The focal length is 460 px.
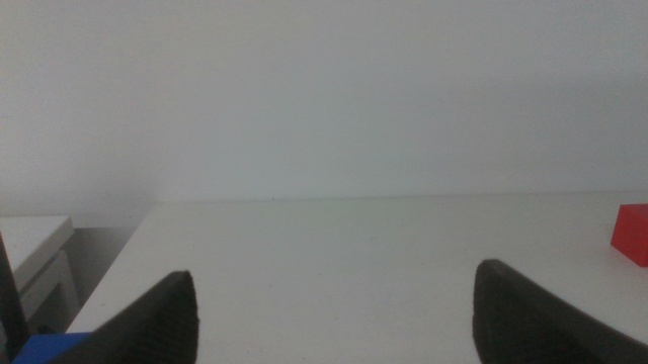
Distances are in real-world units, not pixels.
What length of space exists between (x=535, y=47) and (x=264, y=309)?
46.6 centimetres

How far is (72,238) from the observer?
677mm

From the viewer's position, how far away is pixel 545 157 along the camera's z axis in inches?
25.45

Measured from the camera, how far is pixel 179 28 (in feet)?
1.88

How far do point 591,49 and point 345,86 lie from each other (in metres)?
0.32

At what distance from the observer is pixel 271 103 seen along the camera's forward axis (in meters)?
0.61

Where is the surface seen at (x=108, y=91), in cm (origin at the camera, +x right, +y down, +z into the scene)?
(-27.8, -11.9, 59.8)

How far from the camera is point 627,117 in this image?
62.6 centimetres

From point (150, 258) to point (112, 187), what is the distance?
0.18m

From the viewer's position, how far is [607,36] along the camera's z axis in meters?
0.59

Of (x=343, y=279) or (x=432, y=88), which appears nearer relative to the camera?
(x=343, y=279)

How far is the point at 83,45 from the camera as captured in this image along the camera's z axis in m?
0.58

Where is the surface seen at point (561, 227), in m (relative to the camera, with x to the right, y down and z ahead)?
(0.295, 0.057, 0.572)

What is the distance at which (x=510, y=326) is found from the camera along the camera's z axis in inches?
3.86

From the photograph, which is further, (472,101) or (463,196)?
(463,196)

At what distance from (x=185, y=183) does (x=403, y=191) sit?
310mm

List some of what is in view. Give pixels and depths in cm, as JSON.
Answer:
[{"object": "red cube", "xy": [632, 235], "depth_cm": 49.9}]
